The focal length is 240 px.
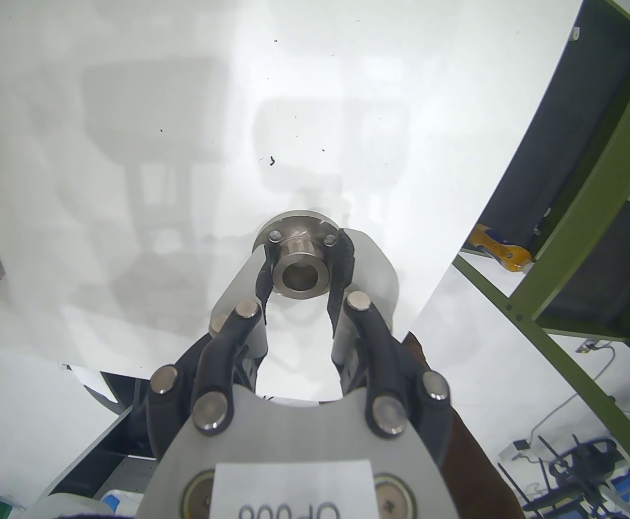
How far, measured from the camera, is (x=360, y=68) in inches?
3.73

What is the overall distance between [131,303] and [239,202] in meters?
0.111

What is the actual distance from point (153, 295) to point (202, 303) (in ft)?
0.105

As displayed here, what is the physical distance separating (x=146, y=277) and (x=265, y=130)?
11.7cm

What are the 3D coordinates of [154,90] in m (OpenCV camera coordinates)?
(-0.066, -0.068, 0.098)

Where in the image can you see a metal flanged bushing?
[299, 268]

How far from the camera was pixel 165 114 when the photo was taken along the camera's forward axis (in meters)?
0.103

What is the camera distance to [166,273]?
5.73 inches

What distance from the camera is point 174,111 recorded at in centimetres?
10.2

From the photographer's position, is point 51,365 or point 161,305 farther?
point 51,365

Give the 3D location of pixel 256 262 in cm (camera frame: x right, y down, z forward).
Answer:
(-2.4, 0.7, 11.1)

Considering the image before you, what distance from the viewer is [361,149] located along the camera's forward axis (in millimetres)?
111

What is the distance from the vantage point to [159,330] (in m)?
0.170

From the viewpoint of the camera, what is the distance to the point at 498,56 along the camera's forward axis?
0.091 metres

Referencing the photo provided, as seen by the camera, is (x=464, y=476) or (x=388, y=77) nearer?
(x=388, y=77)

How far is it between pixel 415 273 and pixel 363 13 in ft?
0.431

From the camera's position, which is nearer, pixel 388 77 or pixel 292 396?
pixel 388 77

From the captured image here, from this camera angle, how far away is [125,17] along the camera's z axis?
85 millimetres
